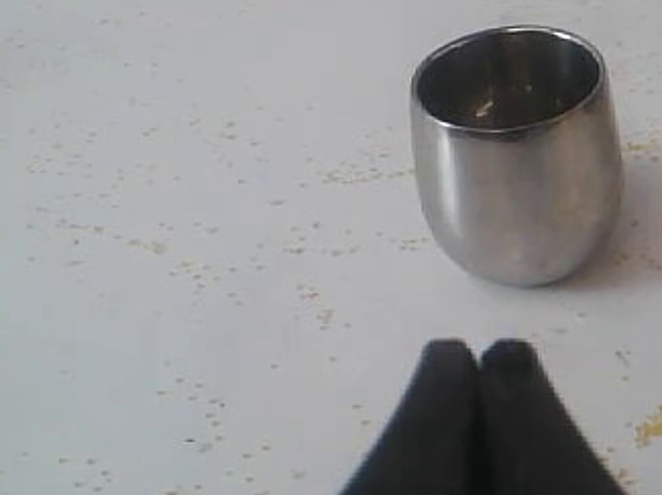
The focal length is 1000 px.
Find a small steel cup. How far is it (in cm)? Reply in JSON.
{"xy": [559, 151], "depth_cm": 31.2}
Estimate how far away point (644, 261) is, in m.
0.36
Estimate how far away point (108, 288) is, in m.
0.39
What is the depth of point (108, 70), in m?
0.53
